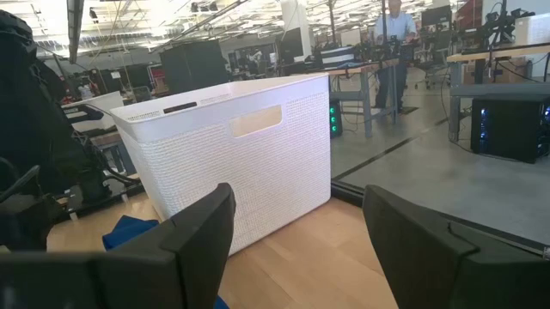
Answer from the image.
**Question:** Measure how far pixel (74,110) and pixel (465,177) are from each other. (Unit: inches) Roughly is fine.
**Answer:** 110 inches

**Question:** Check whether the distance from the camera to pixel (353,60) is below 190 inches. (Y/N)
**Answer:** Y

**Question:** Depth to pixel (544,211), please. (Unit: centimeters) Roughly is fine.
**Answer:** 158 centimeters

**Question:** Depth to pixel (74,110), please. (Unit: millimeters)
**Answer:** 1743 millimeters

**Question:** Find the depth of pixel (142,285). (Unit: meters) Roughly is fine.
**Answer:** 0.04 meters

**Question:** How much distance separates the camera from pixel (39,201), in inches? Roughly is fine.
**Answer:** 12 inches

